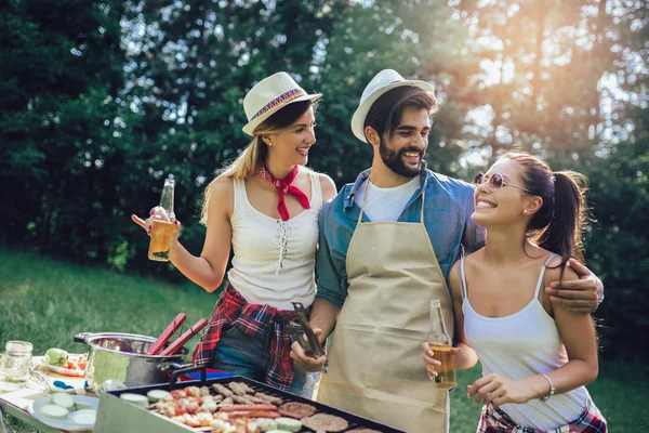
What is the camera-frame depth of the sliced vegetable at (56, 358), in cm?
289.5
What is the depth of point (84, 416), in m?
2.162
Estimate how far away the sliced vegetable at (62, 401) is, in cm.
226.2
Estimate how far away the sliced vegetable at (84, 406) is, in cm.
227.9
